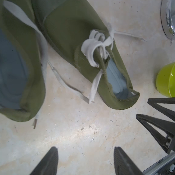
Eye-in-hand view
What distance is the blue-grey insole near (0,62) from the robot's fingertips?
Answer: 15.4 cm
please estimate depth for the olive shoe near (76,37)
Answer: 16.3 cm
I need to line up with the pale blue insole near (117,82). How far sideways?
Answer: right: 7.5 cm
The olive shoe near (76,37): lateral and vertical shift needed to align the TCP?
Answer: left: 1.0 cm, then up: 8.6 cm
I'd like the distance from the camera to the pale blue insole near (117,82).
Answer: 21.5 cm
